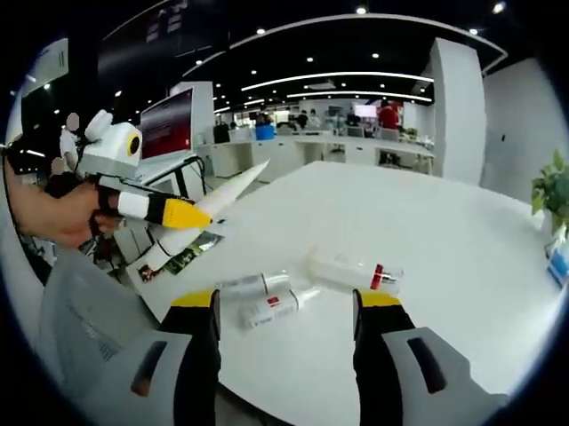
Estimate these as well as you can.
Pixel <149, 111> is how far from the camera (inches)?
21.3 inches

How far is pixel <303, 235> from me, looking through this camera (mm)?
433 millimeters

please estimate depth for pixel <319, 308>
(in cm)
25.2 centimeters

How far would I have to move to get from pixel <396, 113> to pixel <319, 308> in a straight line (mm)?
4605 millimeters

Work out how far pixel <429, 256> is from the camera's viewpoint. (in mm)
311 millimeters

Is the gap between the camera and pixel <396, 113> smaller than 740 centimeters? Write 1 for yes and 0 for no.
1

